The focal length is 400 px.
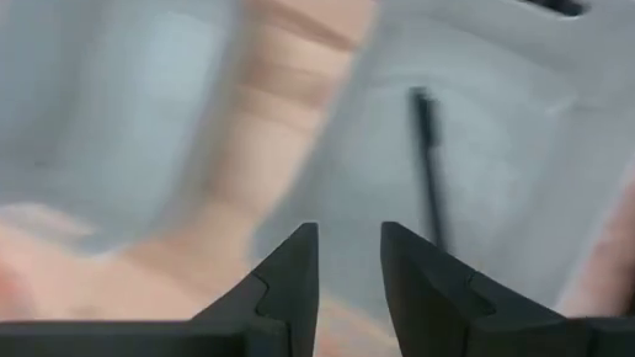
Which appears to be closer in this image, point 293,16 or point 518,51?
point 518,51

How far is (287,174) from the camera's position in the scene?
0.278 metres

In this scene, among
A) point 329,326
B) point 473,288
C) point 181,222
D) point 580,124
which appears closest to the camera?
point 473,288

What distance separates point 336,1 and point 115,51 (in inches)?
7.04

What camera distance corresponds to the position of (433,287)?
71 mm

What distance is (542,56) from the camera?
0.778 feet

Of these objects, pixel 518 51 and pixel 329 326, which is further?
pixel 329 326

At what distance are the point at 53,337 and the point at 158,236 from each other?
0.910 feet

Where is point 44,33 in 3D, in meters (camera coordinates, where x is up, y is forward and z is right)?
(0.098, 0.263, -0.185)

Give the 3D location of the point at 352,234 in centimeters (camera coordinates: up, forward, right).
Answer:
(-3.7, 26.6, 2.3)

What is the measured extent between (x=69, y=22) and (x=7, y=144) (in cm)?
9.4

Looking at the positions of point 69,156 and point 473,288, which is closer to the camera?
point 473,288

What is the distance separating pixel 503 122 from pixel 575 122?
3.9cm

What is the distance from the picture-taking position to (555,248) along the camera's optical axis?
0.691 feet

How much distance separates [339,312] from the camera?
0.266 m

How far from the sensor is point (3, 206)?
9.56 inches

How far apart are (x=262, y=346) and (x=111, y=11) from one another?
0.348m

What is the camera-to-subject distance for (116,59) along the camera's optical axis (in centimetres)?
30.9

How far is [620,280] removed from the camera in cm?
23.3

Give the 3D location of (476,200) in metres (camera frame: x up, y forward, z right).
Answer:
(-0.013, 0.250, 0.099)

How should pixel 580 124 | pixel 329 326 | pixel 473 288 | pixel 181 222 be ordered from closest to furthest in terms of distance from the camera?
pixel 473 288, pixel 580 124, pixel 329 326, pixel 181 222

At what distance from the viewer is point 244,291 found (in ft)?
0.223

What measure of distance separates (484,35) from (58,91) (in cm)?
30.0
